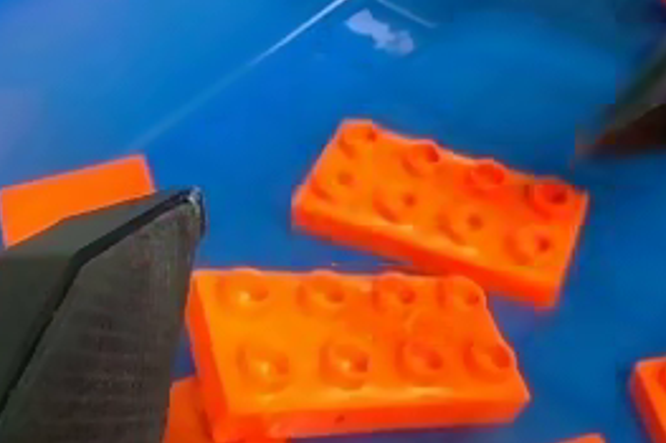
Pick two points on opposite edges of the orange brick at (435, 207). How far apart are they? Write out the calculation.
Real size ≈ 5.9 cm
Edge pixels: (314, 169), (570, 250)
Size in the image = sqrt((570 - 314)^2 + (250 - 169)^2) = 269 px
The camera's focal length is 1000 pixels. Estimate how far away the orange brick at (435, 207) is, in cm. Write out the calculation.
Depth = focal length * real size / size in the image = 1000 * 5.9 / 269 = 21.9 cm
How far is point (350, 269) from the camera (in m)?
0.215
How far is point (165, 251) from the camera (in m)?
0.091
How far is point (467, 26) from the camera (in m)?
0.278
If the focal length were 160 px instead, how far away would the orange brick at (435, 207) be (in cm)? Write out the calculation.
Depth = focal length * real size / size in the image = 160 * 5.9 / 269 = 3.5 cm
